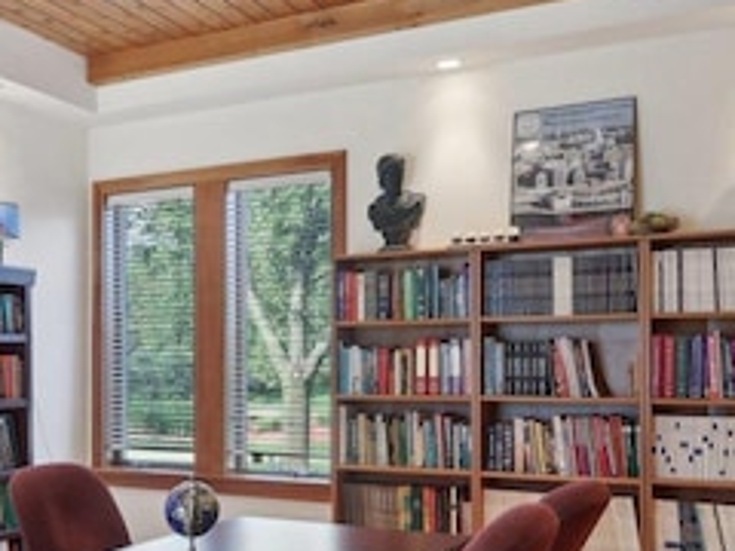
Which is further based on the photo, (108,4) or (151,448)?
(151,448)

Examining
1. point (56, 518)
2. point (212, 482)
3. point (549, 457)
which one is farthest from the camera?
point (212, 482)

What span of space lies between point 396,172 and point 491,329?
3.09ft

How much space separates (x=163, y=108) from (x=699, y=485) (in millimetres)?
3438

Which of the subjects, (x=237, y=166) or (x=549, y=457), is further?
(x=237, y=166)

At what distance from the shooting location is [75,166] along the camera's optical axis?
18.9 feet

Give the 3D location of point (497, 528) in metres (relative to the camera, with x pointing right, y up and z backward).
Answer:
(0.21, -0.43, -1.64)

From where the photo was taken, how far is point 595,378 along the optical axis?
4568 mm

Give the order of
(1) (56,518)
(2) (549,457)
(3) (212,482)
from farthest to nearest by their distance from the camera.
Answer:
(3) (212,482), (2) (549,457), (1) (56,518)

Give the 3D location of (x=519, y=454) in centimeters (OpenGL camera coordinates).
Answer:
(68, -85, -458)

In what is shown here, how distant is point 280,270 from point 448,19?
1.59m

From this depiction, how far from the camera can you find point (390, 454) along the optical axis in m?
4.78

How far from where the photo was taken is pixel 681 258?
4.41 m

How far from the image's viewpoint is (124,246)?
5.84 meters

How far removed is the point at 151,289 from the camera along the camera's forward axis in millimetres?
5735

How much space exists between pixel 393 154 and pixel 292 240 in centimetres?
75

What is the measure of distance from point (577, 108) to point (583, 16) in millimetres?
428

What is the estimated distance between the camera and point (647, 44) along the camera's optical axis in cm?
477

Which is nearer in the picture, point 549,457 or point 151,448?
point 549,457

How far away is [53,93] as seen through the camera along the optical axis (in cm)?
523

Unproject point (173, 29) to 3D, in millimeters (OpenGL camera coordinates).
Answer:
(-1083, 1333, -5253)

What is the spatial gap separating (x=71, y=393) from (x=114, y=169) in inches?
55.4

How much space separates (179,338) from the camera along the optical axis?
221 inches
